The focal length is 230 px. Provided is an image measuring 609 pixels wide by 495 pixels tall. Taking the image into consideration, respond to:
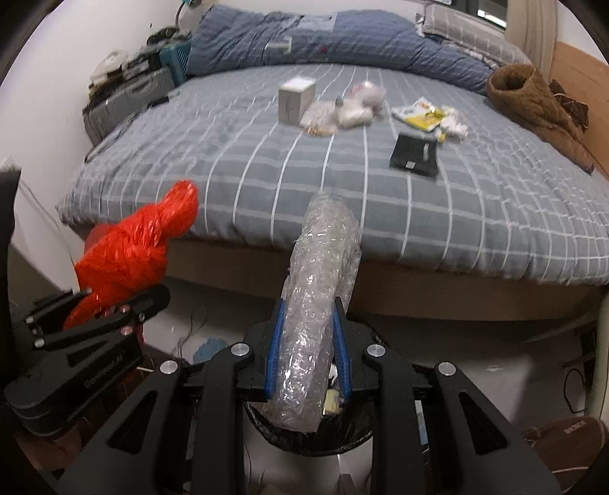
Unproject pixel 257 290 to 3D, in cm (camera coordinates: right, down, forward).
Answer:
(-10.2, 8.2, 44.0)

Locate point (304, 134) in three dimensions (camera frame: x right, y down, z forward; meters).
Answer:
(-0.009, -0.173, 0.329)

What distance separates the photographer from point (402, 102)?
1.441 feet

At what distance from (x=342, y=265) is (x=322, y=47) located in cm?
105.3

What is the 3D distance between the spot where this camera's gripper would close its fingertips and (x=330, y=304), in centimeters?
2.7

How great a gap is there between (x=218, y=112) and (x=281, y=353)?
20.31 inches

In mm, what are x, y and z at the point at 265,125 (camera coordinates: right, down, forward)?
(-75, -206, 350)

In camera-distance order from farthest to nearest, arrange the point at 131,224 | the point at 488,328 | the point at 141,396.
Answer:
1. the point at 488,328
2. the point at 131,224
3. the point at 141,396

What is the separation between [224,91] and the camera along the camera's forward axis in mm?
570

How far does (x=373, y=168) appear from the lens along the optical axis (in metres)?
0.255

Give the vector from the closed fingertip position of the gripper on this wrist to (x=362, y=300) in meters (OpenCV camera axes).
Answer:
(0.089, 0.054, 0.262)

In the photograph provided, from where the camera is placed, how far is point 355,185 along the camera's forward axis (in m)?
0.248

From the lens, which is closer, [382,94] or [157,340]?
[382,94]

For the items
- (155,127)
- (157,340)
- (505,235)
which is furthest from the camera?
(157,340)

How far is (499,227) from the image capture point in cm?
21.7

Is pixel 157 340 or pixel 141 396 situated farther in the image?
pixel 157 340

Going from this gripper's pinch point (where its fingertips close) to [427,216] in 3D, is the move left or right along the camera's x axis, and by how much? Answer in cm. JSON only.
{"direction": "right", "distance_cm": 12.5}

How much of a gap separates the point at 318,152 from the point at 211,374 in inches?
11.02

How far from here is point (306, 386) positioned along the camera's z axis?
0.082 metres

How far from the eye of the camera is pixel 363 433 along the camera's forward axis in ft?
0.974

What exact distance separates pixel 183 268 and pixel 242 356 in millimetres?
442

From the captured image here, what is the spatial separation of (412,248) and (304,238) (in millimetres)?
156

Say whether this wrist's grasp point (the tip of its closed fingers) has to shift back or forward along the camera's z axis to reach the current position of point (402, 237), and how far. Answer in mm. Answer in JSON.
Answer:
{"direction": "forward", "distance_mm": 108}

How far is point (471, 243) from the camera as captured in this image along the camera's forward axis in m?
0.224

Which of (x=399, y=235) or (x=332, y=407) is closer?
(x=399, y=235)

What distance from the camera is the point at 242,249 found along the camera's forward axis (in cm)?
32.7

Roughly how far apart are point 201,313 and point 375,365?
0.767 m
